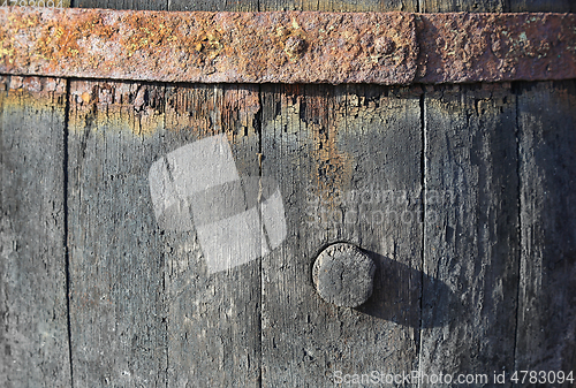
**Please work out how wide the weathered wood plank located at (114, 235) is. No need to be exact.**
I'd estimate 75 mm.

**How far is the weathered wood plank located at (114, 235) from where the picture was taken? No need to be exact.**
410 mm from the camera.

